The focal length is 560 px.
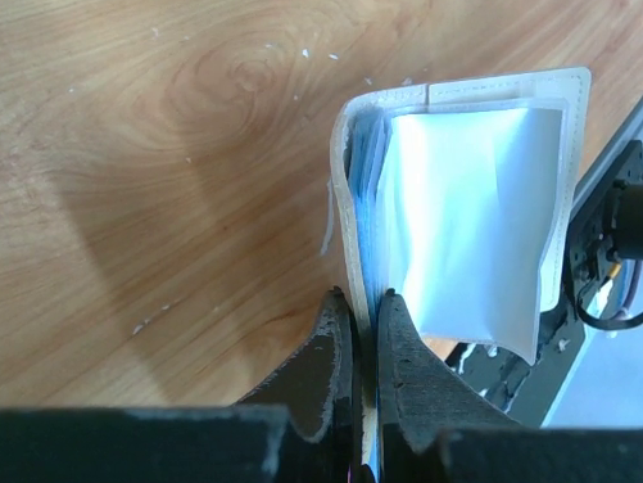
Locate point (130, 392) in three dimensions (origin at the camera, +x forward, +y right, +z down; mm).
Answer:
(159, -52, 42)

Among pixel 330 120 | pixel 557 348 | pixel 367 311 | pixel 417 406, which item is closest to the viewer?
pixel 417 406

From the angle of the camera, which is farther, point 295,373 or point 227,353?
point 227,353

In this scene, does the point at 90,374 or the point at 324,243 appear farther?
the point at 324,243

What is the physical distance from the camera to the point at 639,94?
50.4cm

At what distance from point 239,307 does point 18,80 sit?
0.09m

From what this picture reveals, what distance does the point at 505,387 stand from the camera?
1.096ft

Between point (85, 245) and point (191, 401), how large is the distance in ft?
0.19

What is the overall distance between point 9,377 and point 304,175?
10.7cm

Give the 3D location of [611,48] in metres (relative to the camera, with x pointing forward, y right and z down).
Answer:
(0.429, 0.236, -0.157)

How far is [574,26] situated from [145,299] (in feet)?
1.15

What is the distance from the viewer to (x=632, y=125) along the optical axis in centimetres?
48.9

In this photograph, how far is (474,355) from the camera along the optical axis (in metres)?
0.30

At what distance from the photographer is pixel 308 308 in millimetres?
206

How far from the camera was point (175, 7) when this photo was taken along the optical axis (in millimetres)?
157

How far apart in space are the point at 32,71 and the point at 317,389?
103 mm

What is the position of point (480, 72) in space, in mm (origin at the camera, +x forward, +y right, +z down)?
(280, 83, -87)

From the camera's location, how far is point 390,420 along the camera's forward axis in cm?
7.1

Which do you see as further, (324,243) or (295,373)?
(324,243)

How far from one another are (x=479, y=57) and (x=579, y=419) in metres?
0.32

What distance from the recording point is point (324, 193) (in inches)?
8.13

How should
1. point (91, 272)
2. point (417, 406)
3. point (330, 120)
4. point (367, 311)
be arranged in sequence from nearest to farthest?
point (417, 406)
point (367, 311)
point (91, 272)
point (330, 120)

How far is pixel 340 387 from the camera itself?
0.09 m
